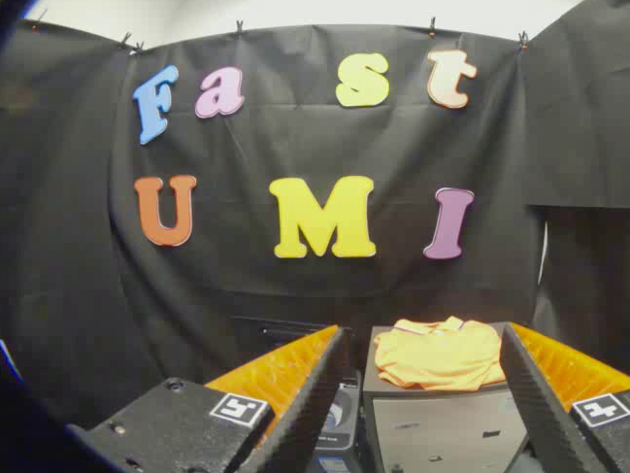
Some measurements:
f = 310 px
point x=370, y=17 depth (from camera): 946 millimetres
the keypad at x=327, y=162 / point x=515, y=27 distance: No keypad in view
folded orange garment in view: True
